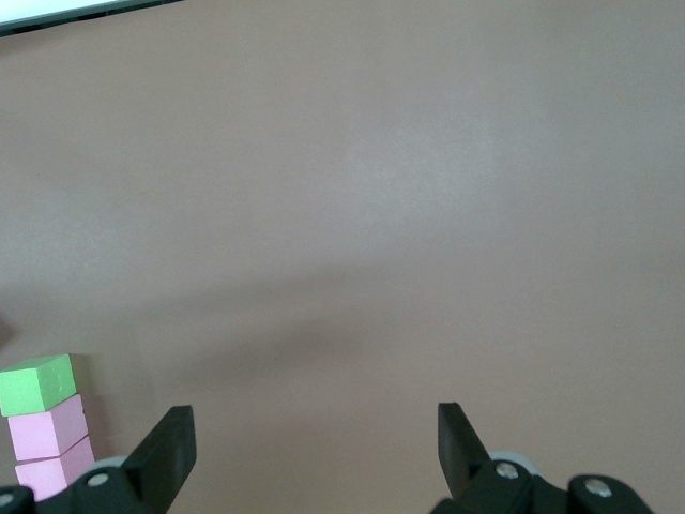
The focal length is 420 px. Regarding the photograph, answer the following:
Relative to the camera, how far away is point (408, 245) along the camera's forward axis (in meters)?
0.567

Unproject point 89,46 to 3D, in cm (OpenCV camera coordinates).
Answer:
(-34.9, -29.0, 56.0)

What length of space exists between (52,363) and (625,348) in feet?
2.596

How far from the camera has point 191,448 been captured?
14.7cm

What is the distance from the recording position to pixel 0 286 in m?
0.595

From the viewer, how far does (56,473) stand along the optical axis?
551 millimetres

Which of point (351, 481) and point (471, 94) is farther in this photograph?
point (351, 481)

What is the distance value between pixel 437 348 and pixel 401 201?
0.687 ft

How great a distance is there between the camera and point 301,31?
0.547m

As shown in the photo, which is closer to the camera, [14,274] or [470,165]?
[470,165]

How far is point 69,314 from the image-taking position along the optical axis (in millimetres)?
595

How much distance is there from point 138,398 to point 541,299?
592mm

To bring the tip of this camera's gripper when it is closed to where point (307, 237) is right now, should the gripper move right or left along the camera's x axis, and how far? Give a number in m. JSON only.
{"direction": "left", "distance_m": 0.041}

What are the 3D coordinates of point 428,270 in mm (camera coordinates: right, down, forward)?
(114, 16, 569)

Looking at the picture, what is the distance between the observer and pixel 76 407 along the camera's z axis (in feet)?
1.939

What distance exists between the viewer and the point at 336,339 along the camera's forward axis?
1.914ft

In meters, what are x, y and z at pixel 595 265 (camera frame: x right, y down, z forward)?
(0.340, 0.009, 0.557)

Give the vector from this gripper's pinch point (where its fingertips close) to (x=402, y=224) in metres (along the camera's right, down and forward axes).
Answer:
(0.089, -0.107, 0.401)

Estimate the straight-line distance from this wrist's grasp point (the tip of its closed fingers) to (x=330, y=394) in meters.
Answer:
0.448

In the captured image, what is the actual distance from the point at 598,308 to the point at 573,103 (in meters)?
0.278

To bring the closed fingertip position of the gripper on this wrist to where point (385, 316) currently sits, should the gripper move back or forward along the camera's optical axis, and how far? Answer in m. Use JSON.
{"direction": "forward", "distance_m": 0.413}

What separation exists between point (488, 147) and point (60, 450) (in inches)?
27.61

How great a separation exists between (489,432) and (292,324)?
1.044ft

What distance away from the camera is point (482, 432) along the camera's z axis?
585 mm

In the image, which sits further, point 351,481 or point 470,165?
point 351,481
